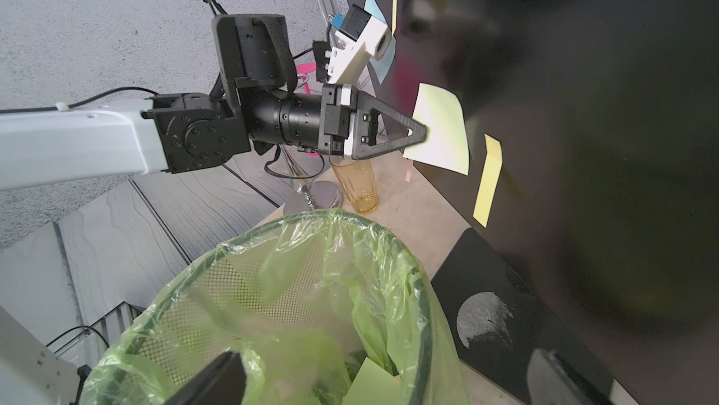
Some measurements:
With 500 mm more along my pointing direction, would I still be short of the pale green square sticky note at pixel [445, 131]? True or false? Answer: false
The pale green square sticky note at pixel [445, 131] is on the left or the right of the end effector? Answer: right
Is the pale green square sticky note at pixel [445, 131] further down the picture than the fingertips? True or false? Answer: false
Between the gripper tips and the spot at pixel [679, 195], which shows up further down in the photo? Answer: the gripper tips
